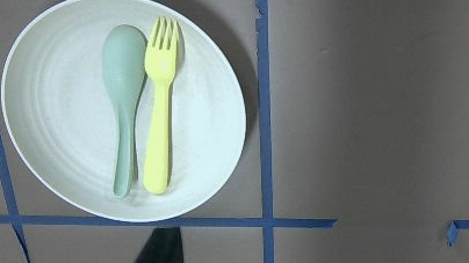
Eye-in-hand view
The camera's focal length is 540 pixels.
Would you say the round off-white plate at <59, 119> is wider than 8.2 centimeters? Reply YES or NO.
YES

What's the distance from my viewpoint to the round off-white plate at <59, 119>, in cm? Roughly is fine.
46 centimeters

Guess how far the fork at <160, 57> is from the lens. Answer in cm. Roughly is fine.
43 centimeters

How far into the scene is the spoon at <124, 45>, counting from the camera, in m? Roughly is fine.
0.43 meters

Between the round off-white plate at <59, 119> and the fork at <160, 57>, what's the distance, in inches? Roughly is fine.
5 inches

